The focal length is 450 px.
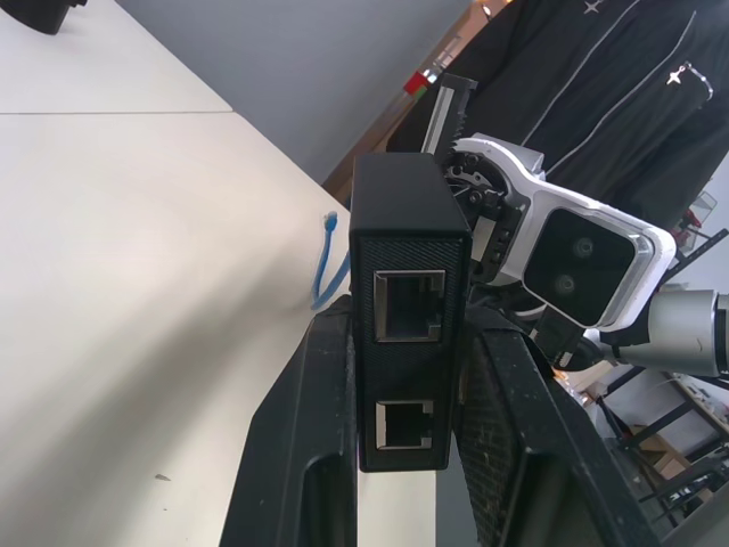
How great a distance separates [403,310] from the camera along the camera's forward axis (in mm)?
80

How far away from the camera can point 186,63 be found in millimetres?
717

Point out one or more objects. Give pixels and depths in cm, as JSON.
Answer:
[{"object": "box", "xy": [408, 309], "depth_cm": 8.0}]

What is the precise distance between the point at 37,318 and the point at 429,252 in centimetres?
21.3

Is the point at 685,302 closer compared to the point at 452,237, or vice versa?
the point at 452,237

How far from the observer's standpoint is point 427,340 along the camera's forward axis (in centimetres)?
8.2

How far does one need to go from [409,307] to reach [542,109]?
86.5 centimetres

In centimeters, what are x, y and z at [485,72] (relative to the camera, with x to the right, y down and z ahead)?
(23.2, -39.0, 85.5)

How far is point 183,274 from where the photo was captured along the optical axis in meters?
0.304

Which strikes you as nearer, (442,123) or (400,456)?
(400,456)

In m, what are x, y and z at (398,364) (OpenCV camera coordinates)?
(0.006, 0.016, 0.084)

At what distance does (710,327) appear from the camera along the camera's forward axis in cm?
27.4

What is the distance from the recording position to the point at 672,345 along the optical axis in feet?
0.941

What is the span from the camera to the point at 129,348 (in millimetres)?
232

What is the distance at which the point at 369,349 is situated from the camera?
83 millimetres

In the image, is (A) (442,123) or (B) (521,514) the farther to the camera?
(A) (442,123)

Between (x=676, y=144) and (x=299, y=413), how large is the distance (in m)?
1.011

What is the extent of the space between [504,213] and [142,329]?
0.198 m
